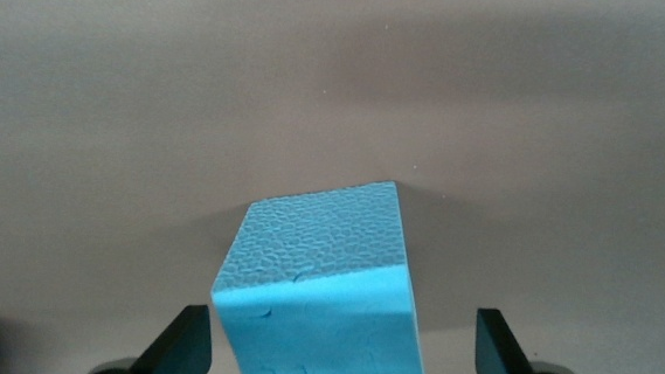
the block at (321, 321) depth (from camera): 13.4 centimetres
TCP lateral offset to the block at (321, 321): Left by 0.6 centimetres
